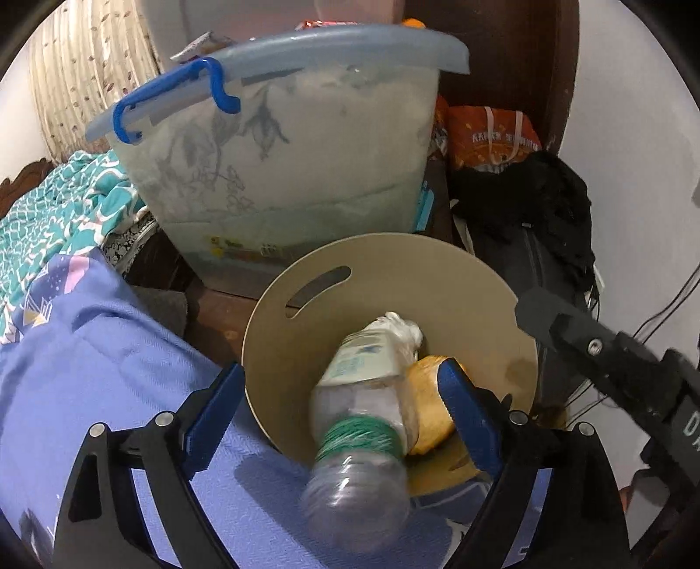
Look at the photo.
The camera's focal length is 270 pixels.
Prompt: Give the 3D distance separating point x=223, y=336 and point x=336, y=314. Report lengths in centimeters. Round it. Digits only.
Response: 26

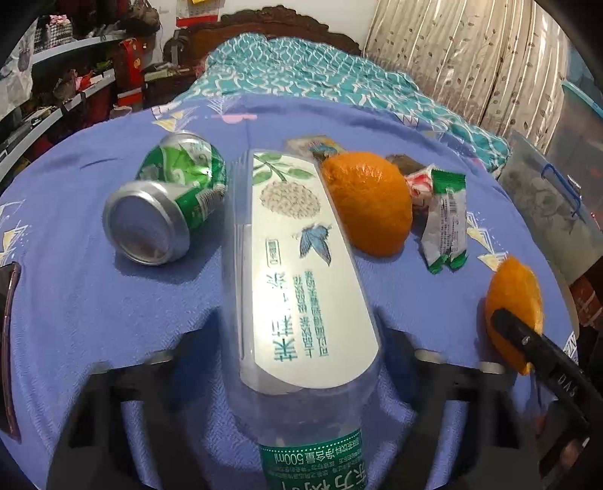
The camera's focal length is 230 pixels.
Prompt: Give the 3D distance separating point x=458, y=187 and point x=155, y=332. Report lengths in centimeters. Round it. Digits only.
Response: 28

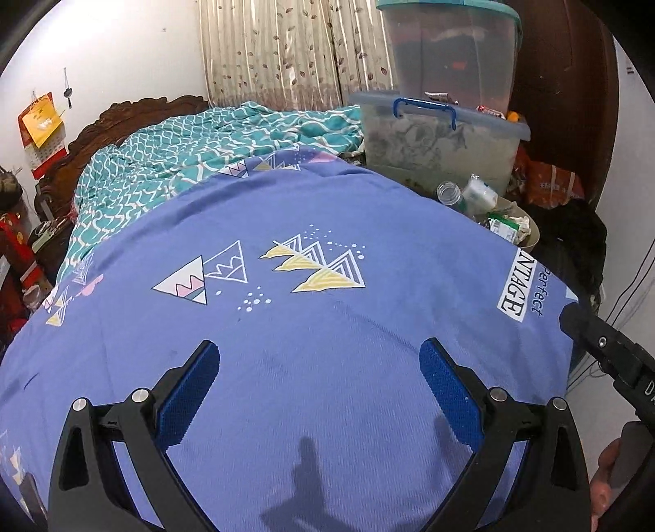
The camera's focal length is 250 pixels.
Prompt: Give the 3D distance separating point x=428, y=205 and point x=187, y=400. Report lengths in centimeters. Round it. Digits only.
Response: 42

